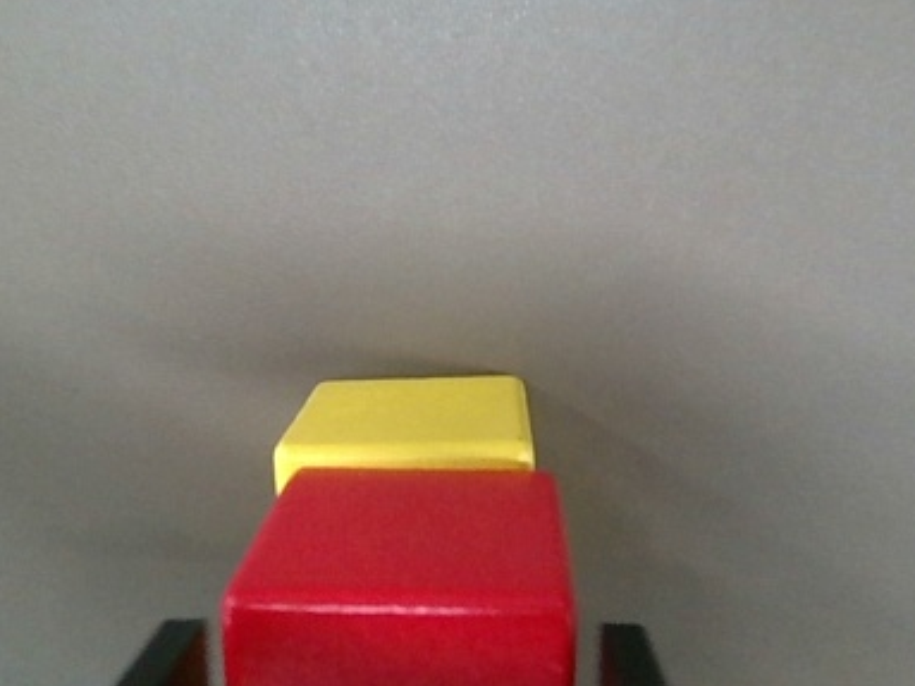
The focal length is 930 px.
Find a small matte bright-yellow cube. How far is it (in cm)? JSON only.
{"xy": [462, 421], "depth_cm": 19.1}
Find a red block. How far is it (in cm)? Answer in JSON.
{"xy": [397, 601], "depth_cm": 13.3}
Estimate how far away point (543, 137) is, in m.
0.21
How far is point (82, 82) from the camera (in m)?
0.21
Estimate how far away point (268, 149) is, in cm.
21.3
